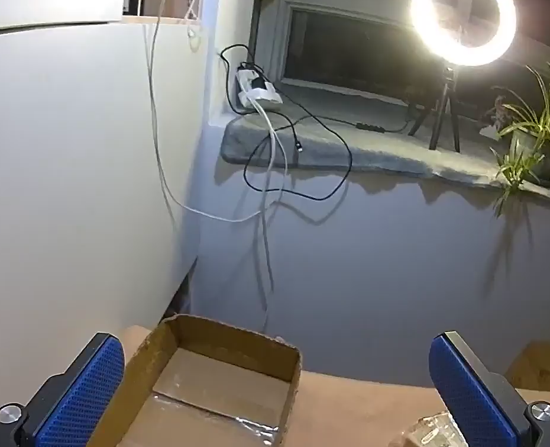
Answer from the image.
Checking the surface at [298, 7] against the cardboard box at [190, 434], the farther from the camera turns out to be the surface at [298, 7].
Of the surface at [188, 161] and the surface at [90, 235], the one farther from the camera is the surface at [188, 161].
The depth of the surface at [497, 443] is 0.062 metres.
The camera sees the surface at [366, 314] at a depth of 0.844 metres.
